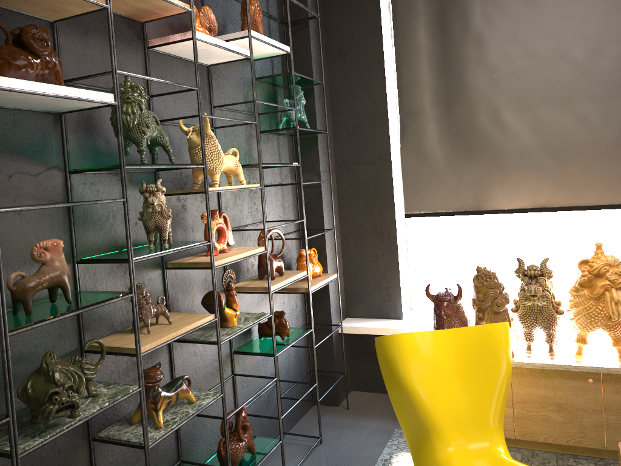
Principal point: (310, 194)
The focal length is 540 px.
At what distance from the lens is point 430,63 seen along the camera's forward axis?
3730 mm

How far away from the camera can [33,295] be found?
1631 millimetres

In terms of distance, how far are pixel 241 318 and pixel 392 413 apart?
5.03 ft

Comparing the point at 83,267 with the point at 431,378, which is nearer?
the point at 83,267

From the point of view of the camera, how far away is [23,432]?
62.6 inches

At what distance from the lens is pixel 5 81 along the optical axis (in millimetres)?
1496

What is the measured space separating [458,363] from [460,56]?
2072mm

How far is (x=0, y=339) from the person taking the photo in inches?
56.5

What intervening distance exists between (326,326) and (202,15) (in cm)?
227

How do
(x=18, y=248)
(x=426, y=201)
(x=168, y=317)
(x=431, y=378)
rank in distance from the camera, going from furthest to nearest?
(x=426, y=201), (x=431, y=378), (x=168, y=317), (x=18, y=248)

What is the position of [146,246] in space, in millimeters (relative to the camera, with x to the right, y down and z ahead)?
(-700, 224, 2289)

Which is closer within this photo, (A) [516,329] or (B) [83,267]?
(B) [83,267]

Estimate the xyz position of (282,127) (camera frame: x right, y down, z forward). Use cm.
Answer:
(-19, -46, 367)

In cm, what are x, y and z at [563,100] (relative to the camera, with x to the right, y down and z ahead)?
(160, -59, 341)

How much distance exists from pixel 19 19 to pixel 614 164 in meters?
3.25

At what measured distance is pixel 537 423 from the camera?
2993mm

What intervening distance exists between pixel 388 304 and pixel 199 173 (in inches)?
78.6

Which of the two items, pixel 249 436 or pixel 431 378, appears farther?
pixel 249 436

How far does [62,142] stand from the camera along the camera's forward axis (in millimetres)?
1983

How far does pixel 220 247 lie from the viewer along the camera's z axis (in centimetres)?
261

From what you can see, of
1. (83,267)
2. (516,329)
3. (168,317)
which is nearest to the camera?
(83,267)

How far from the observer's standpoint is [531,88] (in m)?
3.47

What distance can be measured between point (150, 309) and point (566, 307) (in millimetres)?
2902
